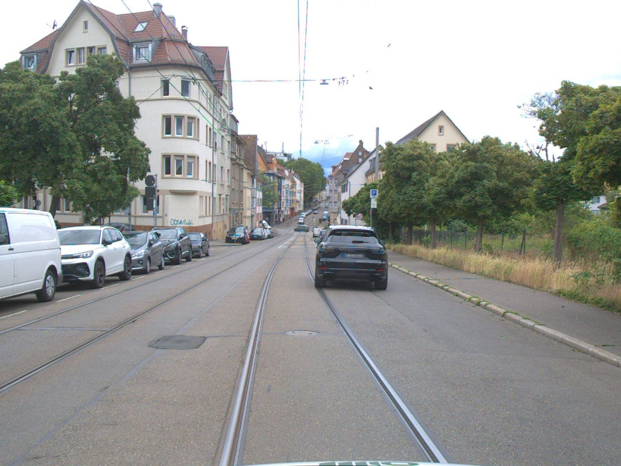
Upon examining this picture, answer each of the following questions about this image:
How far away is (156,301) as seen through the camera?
13.1 m

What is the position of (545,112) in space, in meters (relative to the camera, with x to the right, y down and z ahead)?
(6.43, -3.15, 16.91)

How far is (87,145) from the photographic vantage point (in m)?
30.7

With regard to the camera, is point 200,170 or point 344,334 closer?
point 344,334

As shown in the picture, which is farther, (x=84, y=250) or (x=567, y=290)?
(x=84, y=250)

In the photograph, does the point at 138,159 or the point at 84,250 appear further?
the point at 138,159

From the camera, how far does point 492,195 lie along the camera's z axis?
1001 inches

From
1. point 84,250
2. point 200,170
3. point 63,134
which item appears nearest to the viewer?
point 84,250

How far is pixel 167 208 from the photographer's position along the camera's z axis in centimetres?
5530

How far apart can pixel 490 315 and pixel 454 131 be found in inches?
2255

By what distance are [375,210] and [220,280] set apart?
102ft

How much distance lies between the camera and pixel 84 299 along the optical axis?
544 inches

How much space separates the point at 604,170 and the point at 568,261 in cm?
641

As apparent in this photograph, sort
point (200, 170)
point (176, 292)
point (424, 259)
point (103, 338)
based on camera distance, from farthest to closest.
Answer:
point (200, 170) → point (424, 259) → point (176, 292) → point (103, 338)

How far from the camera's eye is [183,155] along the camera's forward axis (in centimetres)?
5523

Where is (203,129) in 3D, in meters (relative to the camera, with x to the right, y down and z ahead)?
(-9.96, -9.27, 59.06)

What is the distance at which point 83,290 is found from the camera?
1665cm

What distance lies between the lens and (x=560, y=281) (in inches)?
629

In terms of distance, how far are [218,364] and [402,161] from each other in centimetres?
2602

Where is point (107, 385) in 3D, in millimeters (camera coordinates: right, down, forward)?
(-2049, 1461, 6425)

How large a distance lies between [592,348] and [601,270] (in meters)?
6.35

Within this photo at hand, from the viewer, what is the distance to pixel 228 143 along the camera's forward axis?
75.7m

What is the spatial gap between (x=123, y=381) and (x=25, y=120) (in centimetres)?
2222
